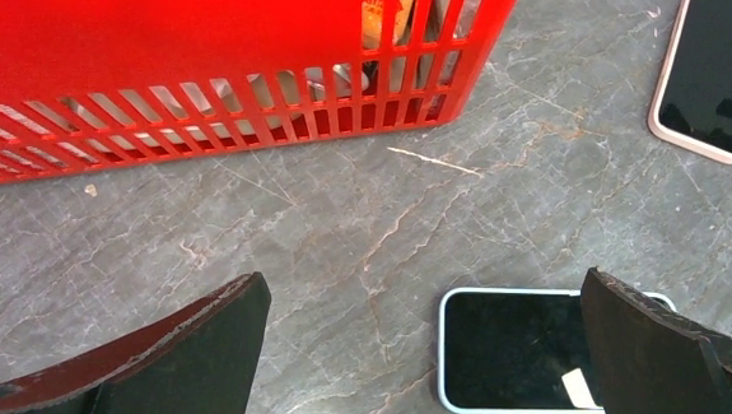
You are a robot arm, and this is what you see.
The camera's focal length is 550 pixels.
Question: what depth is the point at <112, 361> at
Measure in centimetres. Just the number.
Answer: 9.2

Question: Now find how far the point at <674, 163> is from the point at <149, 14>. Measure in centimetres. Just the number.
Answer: 34.1

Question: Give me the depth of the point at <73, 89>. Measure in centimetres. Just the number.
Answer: 27.9

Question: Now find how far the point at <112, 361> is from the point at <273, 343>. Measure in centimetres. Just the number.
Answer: 26.4

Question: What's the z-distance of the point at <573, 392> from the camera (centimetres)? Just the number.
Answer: 31.6

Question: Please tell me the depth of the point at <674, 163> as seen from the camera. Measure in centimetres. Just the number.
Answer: 37.3

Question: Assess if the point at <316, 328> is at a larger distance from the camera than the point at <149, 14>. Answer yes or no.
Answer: Yes.

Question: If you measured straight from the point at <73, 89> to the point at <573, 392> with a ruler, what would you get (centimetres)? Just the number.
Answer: 31.4

